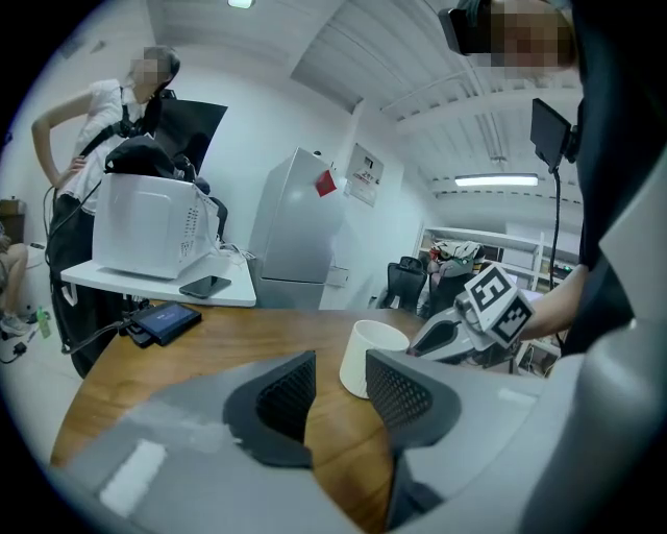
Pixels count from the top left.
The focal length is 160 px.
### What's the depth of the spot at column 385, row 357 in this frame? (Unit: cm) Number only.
9.4

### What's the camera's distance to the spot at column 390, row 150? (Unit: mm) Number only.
1707

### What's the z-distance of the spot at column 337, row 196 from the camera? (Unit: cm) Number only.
108.7

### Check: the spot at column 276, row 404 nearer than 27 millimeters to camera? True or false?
False

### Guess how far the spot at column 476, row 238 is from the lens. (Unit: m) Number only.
2.063

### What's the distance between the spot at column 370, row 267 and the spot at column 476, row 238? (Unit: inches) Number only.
76.7

